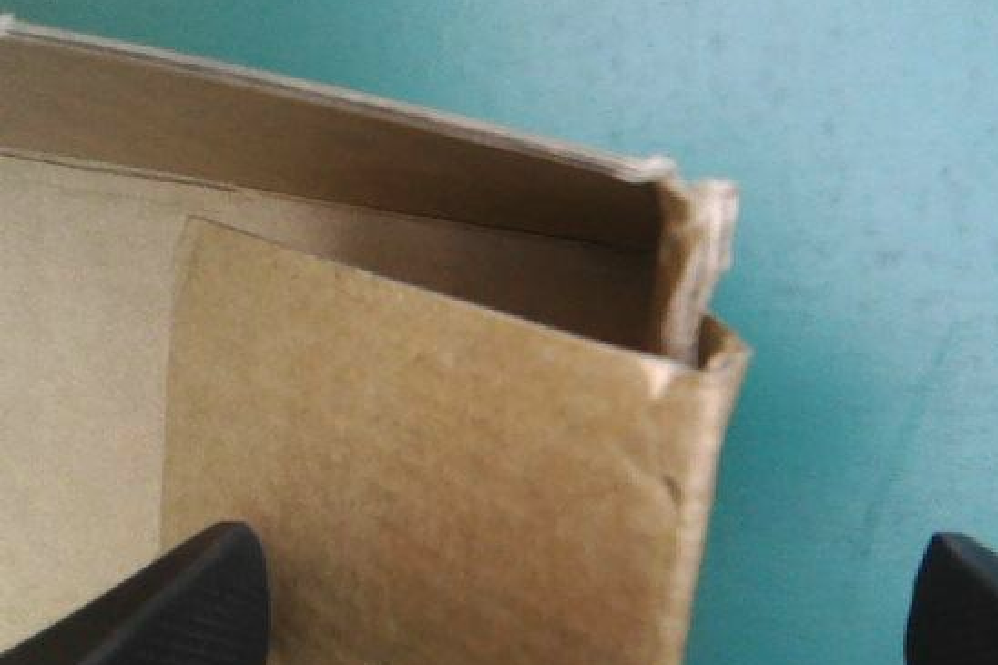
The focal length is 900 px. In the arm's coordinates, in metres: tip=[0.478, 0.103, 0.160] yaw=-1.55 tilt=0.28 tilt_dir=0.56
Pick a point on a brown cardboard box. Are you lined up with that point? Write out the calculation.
Brown cardboard box: pixel (507, 516)
Going straight down, the gripper lands at: (636, 462)
Offset right in the picture ≈ -0.007 m
Offset up in the picture ≈ 0.017 m (as if seen from straight overhead; perspective puts the point's pixel below the landing spot)
Picture right, in the arm's axes = (cos(yaw), sin(yaw)) = (cos(-1.55), sin(-1.55)) = (0.021, -1.000)
Picture up, in the arm's axes = (-sin(yaw), cos(yaw)) = (1.000, 0.021)
Move = offset right × picture right + offset up × picture up = -0.007 × (0.021, -1.000) + 0.017 × (1.000, 0.021) = (0.017, 0.007) m
Goal = tip + move = (0.478, 0.103) + (0.017, 0.007) = (0.495, 0.110) m
Distance to move = √(0.017² + 0.007²) = 0.018 m
Lined up (within 0.02 m)? 0.018 < 0.02, so yes
